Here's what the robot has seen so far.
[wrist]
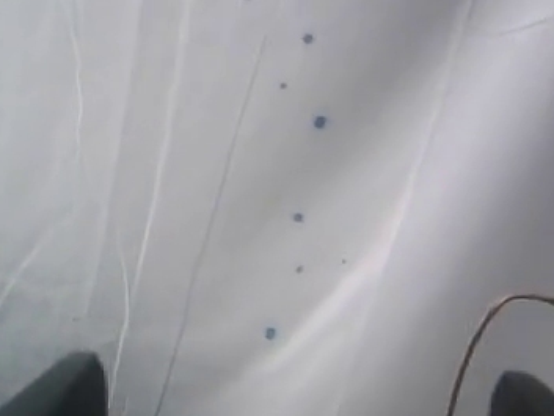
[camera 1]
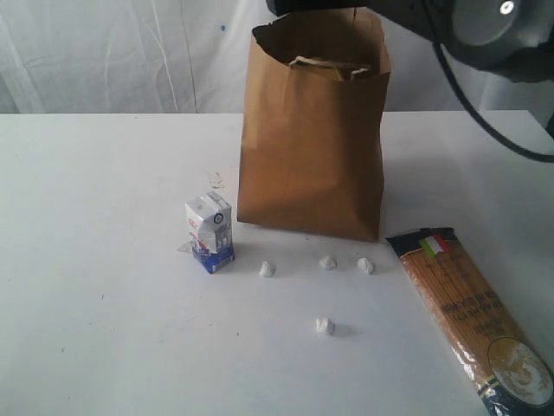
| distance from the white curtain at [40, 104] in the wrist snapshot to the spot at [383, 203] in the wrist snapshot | 351 mm |
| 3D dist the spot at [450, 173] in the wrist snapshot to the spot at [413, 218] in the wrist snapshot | 48 mm |
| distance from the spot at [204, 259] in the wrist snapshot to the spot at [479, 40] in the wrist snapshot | 308 mm |
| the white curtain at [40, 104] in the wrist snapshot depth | 740 mm |
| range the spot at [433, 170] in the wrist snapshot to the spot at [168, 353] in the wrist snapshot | 322 mm |
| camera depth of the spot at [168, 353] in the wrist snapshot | 735 mm |
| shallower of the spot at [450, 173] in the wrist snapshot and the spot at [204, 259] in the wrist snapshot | The spot at [450, 173] in the wrist snapshot |
